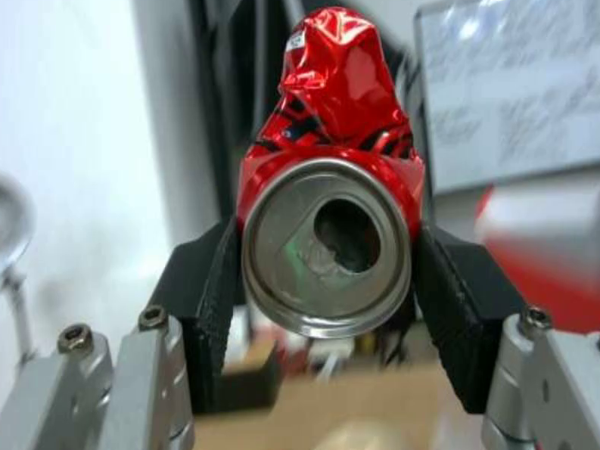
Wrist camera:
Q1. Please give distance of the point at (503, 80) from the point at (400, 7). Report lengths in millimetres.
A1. 758 millimetres

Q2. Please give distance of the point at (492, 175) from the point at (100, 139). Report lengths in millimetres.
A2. 2325 millimetres

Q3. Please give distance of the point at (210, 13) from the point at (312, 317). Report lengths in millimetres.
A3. 923 millimetres

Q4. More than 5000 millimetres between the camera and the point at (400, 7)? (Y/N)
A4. N

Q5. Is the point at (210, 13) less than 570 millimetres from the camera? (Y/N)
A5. N

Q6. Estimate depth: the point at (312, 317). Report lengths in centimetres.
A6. 12.8 centimetres

